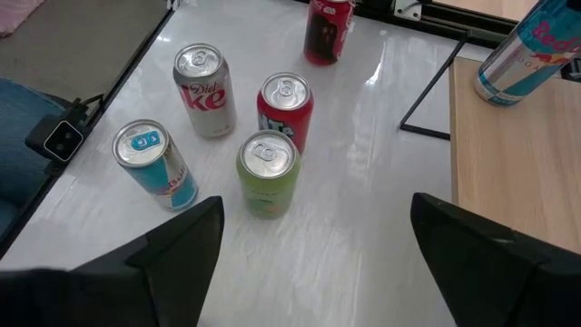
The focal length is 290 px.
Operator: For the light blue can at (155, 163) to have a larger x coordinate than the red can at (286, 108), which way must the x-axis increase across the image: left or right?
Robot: Left
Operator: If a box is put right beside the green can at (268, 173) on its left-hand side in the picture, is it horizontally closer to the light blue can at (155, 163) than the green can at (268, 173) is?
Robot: Yes
